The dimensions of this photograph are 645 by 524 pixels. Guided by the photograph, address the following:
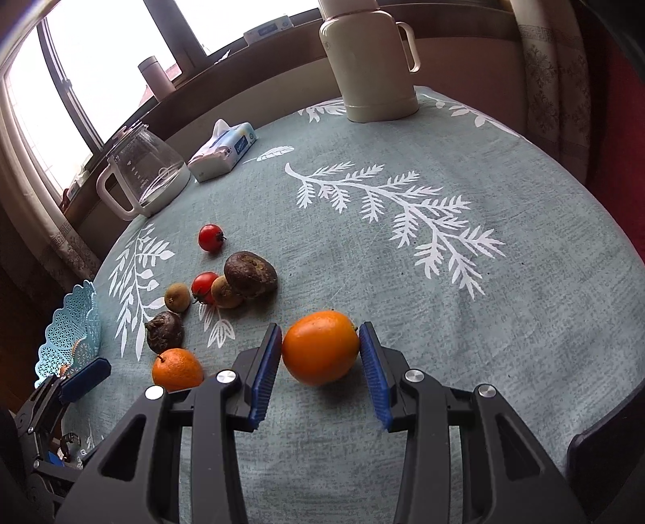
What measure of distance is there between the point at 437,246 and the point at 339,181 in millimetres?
129

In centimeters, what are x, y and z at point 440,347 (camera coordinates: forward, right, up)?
(11.8, 6.5, -4.4)

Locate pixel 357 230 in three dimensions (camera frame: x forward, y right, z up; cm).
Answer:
(19.2, 2.9, 2.8)

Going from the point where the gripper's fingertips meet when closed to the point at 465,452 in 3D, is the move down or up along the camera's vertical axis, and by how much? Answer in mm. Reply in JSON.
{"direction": "down", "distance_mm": 25}

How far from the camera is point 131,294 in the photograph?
274 mm

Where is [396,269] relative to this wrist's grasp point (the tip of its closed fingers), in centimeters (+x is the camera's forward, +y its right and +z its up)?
(3.0, 4.9, 3.4)

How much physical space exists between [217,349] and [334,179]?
19.5 cm

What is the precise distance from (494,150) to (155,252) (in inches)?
17.90

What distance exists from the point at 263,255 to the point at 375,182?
125 millimetres

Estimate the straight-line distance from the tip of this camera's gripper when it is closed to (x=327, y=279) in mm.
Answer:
54

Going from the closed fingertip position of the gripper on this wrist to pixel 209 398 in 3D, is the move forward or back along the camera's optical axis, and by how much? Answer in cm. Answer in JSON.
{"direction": "back", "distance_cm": 6.4}

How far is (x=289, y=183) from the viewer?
0.276 metres

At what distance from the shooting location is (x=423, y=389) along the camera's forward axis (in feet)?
0.227

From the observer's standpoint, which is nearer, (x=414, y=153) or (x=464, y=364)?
(x=464, y=364)

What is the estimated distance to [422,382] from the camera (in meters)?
0.073

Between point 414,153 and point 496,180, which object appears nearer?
point 496,180

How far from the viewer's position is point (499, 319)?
11.2 cm

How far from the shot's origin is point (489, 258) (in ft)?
0.444

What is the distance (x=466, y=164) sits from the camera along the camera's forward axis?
196 millimetres

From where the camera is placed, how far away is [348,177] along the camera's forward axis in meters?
0.243

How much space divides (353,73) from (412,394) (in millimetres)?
385

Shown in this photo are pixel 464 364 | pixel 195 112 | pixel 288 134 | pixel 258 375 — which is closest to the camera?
pixel 258 375

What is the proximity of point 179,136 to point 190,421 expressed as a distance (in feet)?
2.512

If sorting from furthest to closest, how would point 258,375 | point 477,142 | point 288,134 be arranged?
1. point 288,134
2. point 477,142
3. point 258,375

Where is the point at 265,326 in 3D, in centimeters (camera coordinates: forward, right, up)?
(16.8, -3.8, -4.2)

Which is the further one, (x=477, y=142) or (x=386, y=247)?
(x=477, y=142)

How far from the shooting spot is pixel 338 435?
0.345 ft
